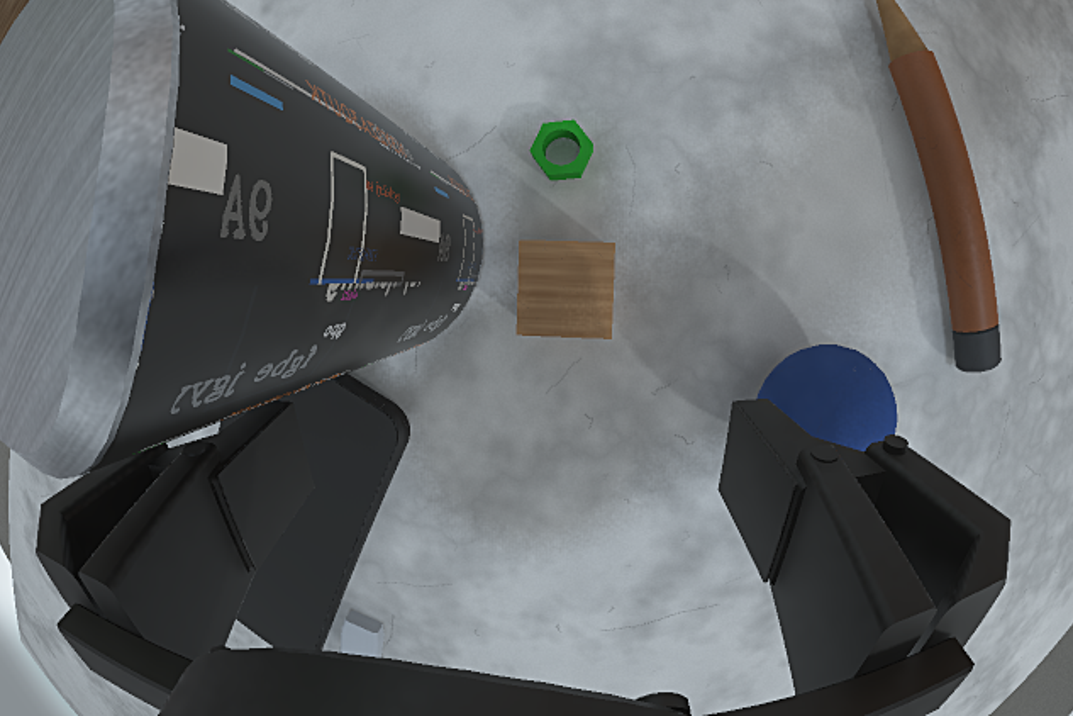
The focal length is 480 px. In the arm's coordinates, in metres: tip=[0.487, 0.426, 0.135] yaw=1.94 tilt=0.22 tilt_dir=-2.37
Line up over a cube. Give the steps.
Cube: at (565, 289)
Spot straight below the gripper: (537, 394)
Error right in the image: about 0.010 m
Error up in the image: about 0.032 m
Image right, in the arm's axes = (cos(yaw), sin(yaw)) = (cos(1.94), sin(1.94)) = (-0.361, 0.933)
Image up, in the arm's axes = (-sin(yaw), cos(yaw)) = (-0.933, -0.361)
Move = error right * image right + error up * image up = 0.010 * (-0.361, 0.933) + 0.032 * (-0.933, -0.361) = (-0.033, -0.002) m
Goal = tip + move = (0.487, 0.426) + (-0.033, -0.002) = (0.454, 0.424) m
Distance to move = sqrt((-0.033)^2 + (-0.002)^2) = 0.033 m
Lined up before the move (within 0.02 m)? 0.033 >= 0.02, so no
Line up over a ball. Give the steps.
Ball: at (834, 396)
Spot straight below the gripper: (537, 394)
Error right in the image: about 0.077 m
Error up in the image: about 0.007 m
Image right, in the arm's axes = (cos(yaw), sin(yaw)) = (cos(1.94), sin(1.94)) = (-0.361, 0.933)
Image up, in the arm's axes = (-sin(yaw), cos(yaw)) = (-0.933, -0.361)
Move = error right * image right + error up * image up = 0.077 * (-0.361, 0.933) + 0.007 * (-0.933, -0.361) = (-0.034, 0.069) m
Goal = tip + move = (0.487, 0.426) + (-0.034, 0.069) = (0.453, 0.495) m
Distance to move = sqrt((-0.034)^2 + 0.069^2) = 0.077 m
Lined up before the move (within 0.02 m)? 0.077 >= 0.02, so no
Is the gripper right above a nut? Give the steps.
Nut: at (558, 133)
Spot straight below the gripper: (537, 394)
Error right in the image: about 0.007 m
Error up in the image: about 0.079 m
Image right, in the arm's axes = (cos(yaw), sin(yaw)) = (cos(1.94), sin(1.94)) = (-0.361, 0.933)
Image up, in the arm's axes = (-sin(yaw), cos(yaw)) = (-0.933, -0.361)
Move = error right * image right + error up * image up = 0.007 * (-0.361, 0.933) + 0.079 * (-0.933, -0.361) = (-0.076, -0.022) m
Goal = tip + move = (0.487, 0.426) + (-0.076, -0.022) = (0.411, 0.404) m
Distance to move = sqrt((-0.076)^2 + (-0.022)^2) = 0.079 m
Lined up (within 0.02 m)? 0.079 >= 0.02, so no
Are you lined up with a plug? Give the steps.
Plug: at (361, 635)
Spot straight below the gripper: (537, 394)
Error right in the image: about -0.072 m
Error up in the image: about -0.103 m
Image right, in the arm's axes = (cos(yaw), sin(yaw)) = (cos(1.94), sin(1.94)) = (-0.361, 0.933)
Image up, in the arm's axes = (-sin(yaw), cos(yaw)) = (-0.933, -0.361)
Move = error right * image right + error up * image up = -0.072 * (-0.361, 0.933) + (-0.103) * (-0.933, -0.361) = (0.122, -0.030) m
Goal = tip + move = (0.487, 0.426) + (0.122, -0.030) = (0.609, 0.396) m
Distance to move = sqrt(0.122^2 + (-0.030)^2) = 0.126 m
Lined up (within 0.02 m)? 0.126 >= 0.02, so no
